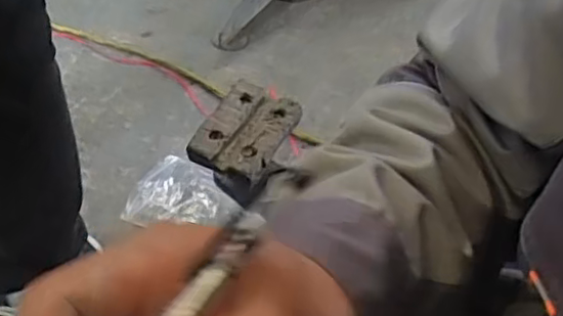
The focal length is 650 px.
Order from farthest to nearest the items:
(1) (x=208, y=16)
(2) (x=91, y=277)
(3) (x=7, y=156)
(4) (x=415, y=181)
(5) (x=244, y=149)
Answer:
1. (1) (x=208, y=16)
2. (5) (x=244, y=149)
3. (3) (x=7, y=156)
4. (4) (x=415, y=181)
5. (2) (x=91, y=277)

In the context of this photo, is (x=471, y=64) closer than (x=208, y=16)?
Yes

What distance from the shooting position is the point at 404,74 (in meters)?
0.384

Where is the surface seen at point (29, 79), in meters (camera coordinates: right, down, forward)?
(-0.191, -0.060, 0.481)

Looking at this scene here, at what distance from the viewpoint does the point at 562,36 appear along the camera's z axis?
10.62 inches

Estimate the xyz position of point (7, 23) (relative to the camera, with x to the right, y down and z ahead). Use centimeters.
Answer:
(-19.4, -9.6, 44.7)

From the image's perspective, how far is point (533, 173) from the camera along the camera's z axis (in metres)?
0.327

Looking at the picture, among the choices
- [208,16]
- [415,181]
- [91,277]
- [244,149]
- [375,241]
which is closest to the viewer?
[91,277]

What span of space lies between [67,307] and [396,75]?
0.848 feet

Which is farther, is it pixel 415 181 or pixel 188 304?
pixel 415 181

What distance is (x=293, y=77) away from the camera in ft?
3.363

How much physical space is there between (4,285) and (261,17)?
64.4 cm

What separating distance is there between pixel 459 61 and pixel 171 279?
194 millimetres

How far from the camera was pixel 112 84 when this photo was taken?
97.9 cm

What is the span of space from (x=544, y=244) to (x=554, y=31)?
88mm

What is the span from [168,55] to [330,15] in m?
0.300

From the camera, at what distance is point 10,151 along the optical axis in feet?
1.670

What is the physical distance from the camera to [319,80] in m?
1.035

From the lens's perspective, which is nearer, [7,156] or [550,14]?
[550,14]

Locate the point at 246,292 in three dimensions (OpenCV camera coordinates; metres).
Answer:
(-0.011, 0.040, 0.196)

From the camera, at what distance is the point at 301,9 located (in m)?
1.142

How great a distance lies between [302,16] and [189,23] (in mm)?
198

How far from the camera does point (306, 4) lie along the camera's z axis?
1.151 meters
